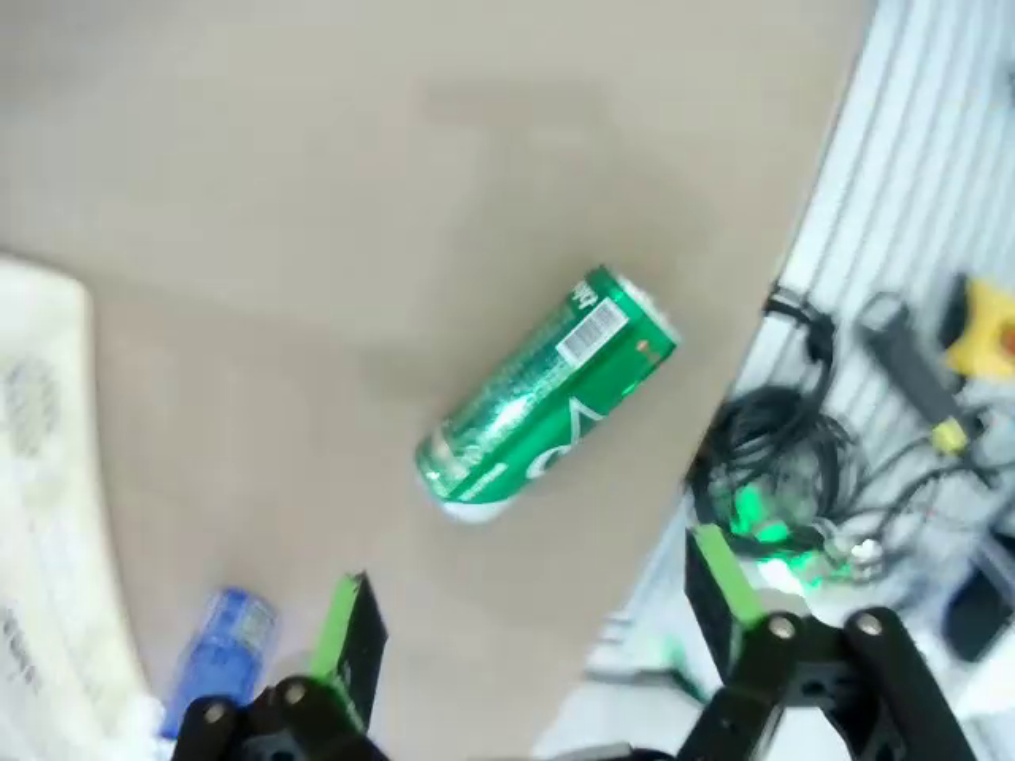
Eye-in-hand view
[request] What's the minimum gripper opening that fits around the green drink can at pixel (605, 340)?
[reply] 4.7 centimetres.
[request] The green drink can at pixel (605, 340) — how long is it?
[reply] 13.0 centimetres.
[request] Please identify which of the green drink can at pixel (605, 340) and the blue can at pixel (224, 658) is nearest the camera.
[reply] The green drink can.
